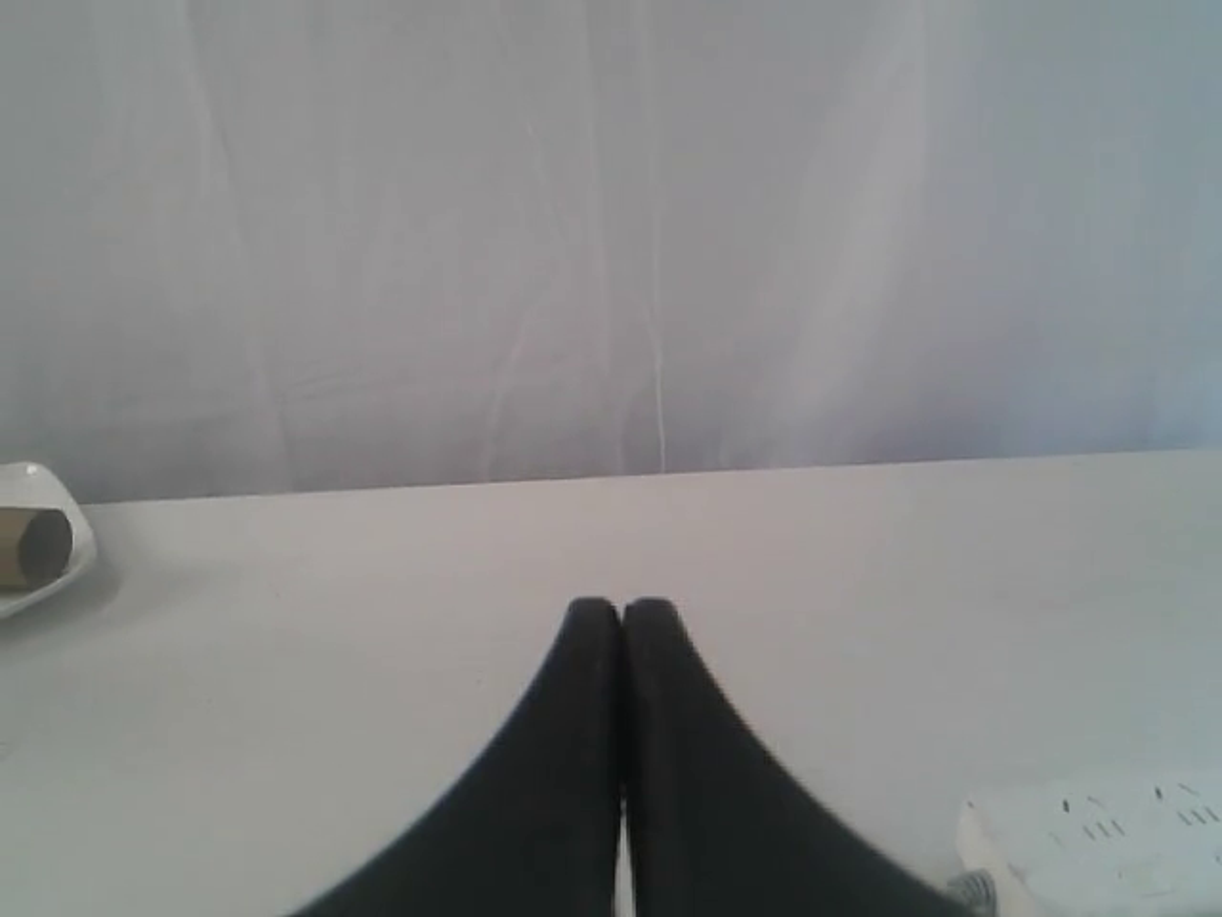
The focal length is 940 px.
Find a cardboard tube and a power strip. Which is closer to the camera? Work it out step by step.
Cardboard tube: at (35, 535), depth ≈ 57.6 cm
Power strip: at (1114, 845), depth ≈ 35.8 cm
Comparison: 35.8 < 57.6
Closer: power strip
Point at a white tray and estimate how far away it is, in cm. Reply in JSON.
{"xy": [27, 486], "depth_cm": 69.4}
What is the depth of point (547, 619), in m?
0.562
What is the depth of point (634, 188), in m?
0.727
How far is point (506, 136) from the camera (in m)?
0.704
